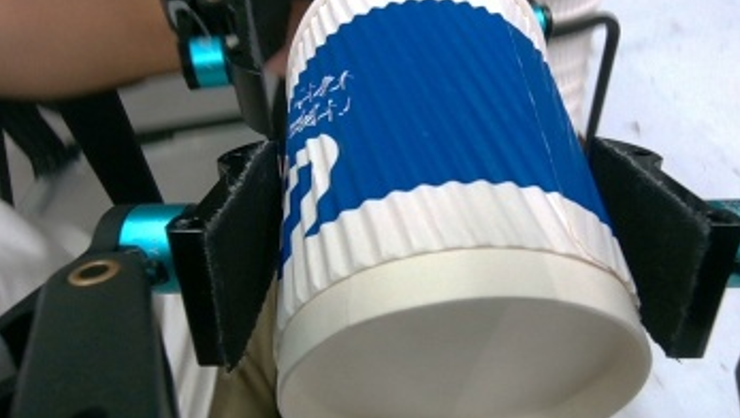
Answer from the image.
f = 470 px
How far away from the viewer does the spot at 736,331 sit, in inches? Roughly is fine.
~9 in
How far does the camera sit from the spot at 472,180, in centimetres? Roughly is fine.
~7 cm
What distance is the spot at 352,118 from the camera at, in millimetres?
~80 mm
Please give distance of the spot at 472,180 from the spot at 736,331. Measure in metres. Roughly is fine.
~0.24 m
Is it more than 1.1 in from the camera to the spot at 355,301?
yes
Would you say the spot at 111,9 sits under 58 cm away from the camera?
yes
